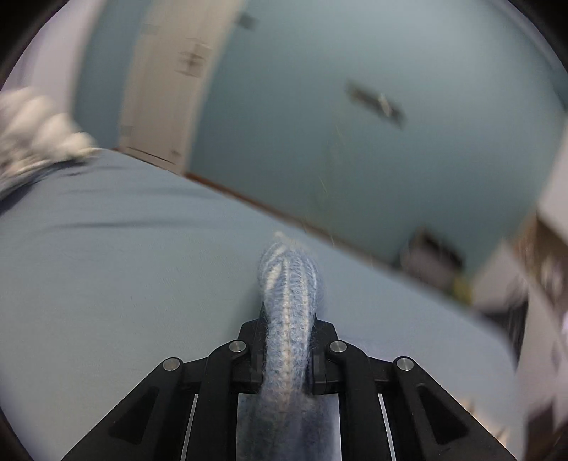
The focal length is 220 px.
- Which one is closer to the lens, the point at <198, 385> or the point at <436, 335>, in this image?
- I'd say the point at <198, 385>.
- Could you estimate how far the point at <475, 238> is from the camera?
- Depth: 111.1 cm.
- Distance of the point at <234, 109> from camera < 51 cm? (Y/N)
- N
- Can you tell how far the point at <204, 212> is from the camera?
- Around 40.6 cm.
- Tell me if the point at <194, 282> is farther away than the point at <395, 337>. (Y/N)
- N
